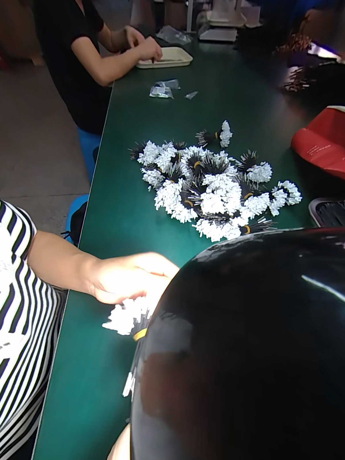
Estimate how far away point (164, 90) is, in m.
0.698
